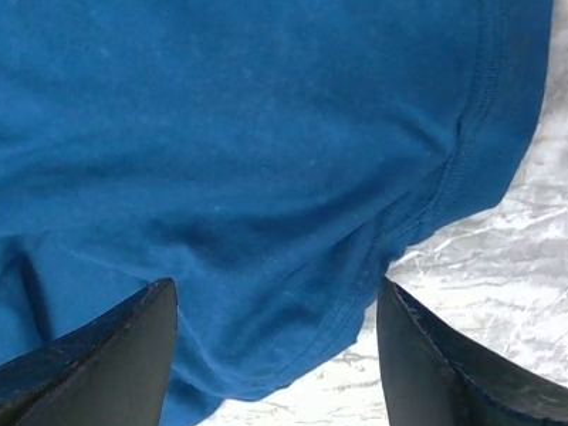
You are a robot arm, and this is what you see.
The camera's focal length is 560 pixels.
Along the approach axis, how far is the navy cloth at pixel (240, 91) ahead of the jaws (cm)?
9 centimetres more.
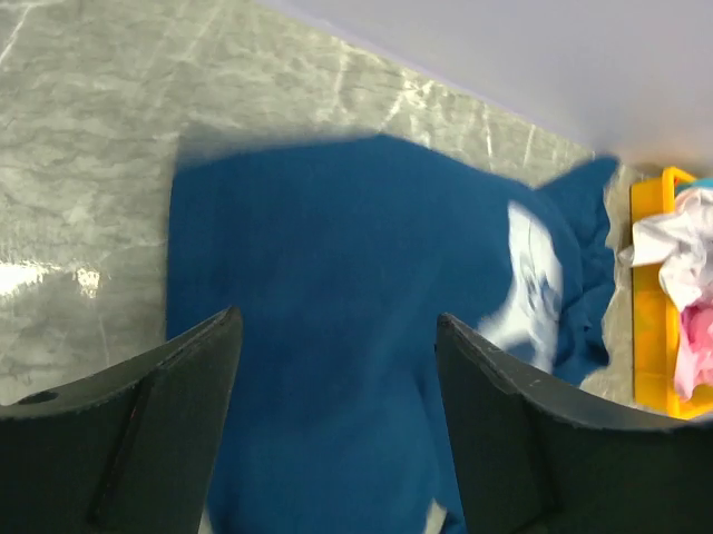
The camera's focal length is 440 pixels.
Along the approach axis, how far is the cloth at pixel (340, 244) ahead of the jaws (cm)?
15 centimetres more.
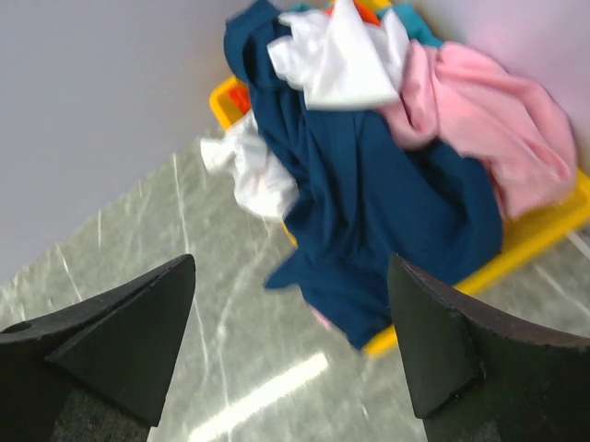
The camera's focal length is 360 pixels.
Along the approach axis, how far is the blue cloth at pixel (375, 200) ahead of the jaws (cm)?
14 centimetres more.
